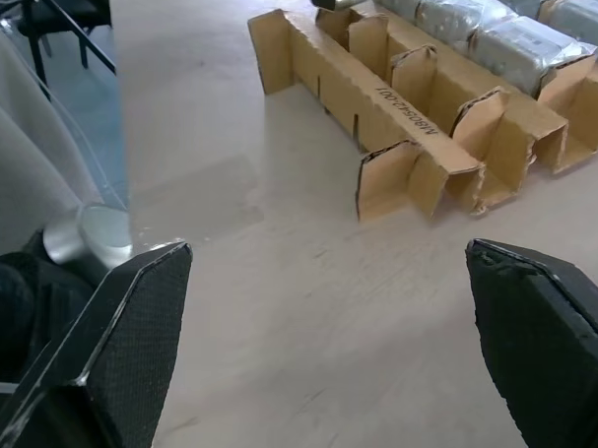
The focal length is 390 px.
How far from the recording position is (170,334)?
0.08 meters

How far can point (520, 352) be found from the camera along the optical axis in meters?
0.07

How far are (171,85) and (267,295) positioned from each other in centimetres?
20.4

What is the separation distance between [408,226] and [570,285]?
0.360 ft

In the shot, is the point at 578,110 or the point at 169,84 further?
the point at 169,84

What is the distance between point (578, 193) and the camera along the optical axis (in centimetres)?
17.5

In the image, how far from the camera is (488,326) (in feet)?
0.29

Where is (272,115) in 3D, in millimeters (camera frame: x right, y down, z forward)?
(-17, -70, 252)

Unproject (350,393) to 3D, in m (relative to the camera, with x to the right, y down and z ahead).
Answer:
(0.018, 0.059, 0.135)

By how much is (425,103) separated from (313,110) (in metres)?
0.07

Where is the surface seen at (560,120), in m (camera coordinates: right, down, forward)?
(0.113, -0.045, 0.169)

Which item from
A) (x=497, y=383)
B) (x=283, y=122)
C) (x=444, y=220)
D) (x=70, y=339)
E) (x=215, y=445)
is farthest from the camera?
(x=283, y=122)

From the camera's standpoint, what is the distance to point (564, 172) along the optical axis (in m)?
0.19

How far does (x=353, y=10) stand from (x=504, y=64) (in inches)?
4.02

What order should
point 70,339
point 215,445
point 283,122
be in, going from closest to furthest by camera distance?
1. point 70,339
2. point 215,445
3. point 283,122

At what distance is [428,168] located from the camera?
16.5cm

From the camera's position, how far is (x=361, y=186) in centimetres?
17.0

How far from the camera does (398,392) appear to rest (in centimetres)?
13.2

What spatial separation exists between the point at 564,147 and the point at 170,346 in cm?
18.4

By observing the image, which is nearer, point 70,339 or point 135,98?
point 70,339

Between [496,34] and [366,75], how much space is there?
6.4 cm

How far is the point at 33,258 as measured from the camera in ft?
1.02

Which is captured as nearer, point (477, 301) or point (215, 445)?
point (477, 301)
